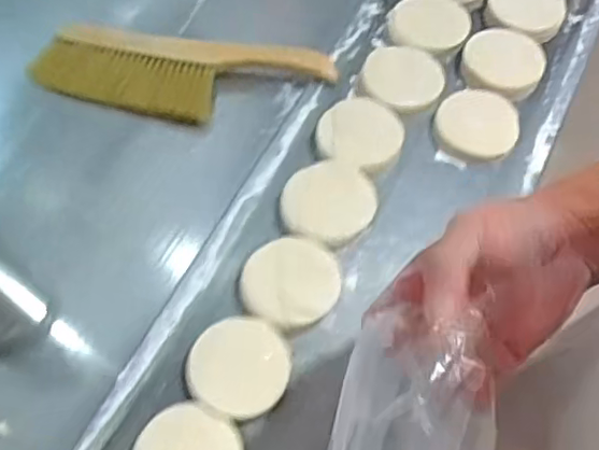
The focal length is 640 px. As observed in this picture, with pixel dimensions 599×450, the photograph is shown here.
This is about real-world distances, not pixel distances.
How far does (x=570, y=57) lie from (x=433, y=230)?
301 millimetres

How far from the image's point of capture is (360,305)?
1.968 feet

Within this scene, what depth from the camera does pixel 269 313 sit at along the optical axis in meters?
0.58

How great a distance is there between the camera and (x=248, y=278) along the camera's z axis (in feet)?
1.94

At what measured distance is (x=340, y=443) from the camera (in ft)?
1.21

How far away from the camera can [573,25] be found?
0.78 m

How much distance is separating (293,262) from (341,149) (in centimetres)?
12.9

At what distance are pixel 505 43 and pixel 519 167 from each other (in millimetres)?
160

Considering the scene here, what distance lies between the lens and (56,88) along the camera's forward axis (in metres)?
0.74

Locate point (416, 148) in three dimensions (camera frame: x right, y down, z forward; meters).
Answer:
(0.124, -0.081, 0.676)

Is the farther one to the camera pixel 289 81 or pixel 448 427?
pixel 289 81

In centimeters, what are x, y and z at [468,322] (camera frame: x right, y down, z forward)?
(10.0, 5.8, 37.8)

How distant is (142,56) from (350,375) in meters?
0.50

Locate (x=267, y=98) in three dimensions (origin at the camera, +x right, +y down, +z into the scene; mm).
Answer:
(-38, -149, 754)

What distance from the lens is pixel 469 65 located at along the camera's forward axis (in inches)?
28.51

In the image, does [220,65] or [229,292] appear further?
[220,65]

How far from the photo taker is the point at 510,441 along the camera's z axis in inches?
30.17

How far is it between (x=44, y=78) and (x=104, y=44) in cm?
8.0

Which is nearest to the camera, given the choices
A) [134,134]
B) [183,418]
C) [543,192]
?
[543,192]

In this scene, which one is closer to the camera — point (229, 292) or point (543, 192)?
point (543, 192)

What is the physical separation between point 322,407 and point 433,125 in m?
0.32

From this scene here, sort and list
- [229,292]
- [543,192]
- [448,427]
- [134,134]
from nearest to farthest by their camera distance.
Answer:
[448,427], [543,192], [229,292], [134,134]

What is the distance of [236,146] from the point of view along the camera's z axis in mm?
730
